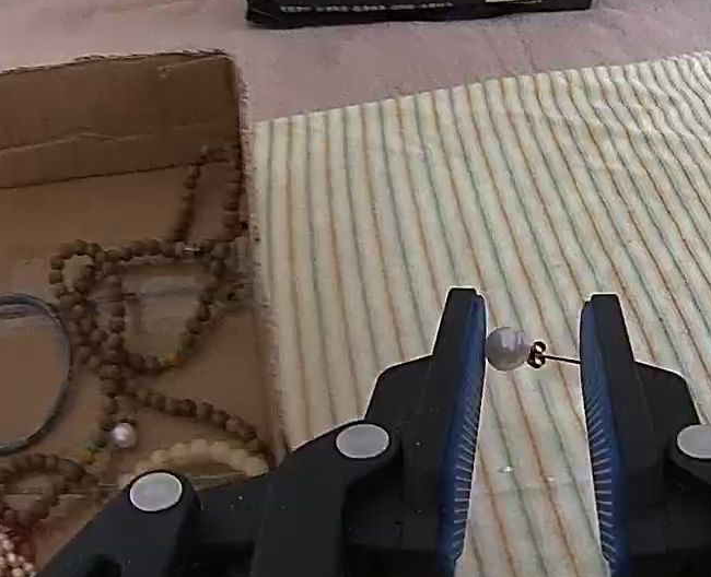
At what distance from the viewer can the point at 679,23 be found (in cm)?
39.2

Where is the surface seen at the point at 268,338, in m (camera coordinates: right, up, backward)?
(-0.025, -0.015, -0.194)

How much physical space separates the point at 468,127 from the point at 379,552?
28.9 centimetres

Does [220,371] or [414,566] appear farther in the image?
[220,371]

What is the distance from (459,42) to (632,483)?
36.0 cm

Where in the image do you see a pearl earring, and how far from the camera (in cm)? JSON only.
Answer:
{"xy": [509, 350], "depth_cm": 12.5}

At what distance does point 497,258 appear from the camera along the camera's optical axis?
281 millimetres

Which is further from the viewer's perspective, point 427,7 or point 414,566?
point 427,7

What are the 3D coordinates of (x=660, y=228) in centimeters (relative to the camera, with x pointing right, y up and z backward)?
(13.6, 2.4, -28.2)

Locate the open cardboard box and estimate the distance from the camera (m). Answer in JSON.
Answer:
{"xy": [11, 153], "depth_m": 0.305}

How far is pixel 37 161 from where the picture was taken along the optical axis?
12.17 inches

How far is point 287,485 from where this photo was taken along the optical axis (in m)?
0.08

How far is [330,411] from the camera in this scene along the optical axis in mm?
245

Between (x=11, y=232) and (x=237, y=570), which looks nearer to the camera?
(x=237, y=570)

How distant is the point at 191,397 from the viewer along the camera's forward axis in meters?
0.25

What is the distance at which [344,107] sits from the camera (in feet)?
1.16

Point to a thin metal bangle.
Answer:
(2, 377)

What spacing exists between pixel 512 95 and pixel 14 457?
29.9 cm

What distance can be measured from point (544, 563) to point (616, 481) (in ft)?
0.49

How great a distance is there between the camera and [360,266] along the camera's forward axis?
28.4 cm
